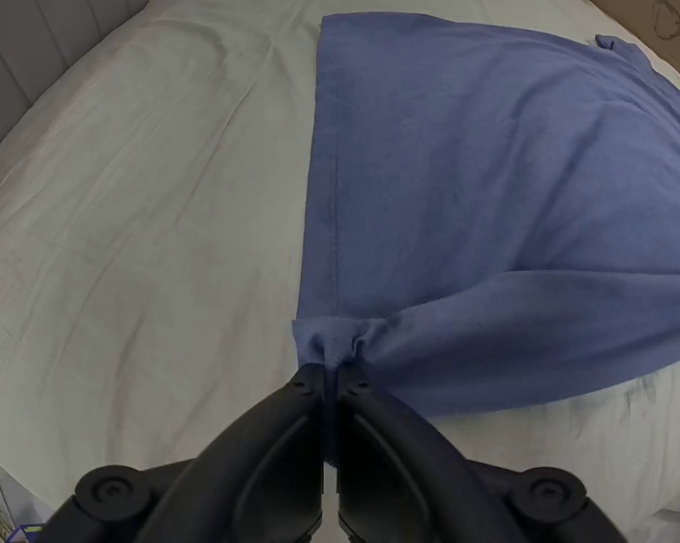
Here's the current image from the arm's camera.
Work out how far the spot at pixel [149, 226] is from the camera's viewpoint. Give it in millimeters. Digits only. 180
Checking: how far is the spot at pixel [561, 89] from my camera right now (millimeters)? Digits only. 222
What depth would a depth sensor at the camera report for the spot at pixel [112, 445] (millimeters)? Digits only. 121
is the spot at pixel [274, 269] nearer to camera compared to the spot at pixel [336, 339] no
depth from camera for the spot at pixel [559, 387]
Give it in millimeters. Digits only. 125
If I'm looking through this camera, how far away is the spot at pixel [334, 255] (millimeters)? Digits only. 165
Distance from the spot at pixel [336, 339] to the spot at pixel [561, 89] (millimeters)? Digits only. 319
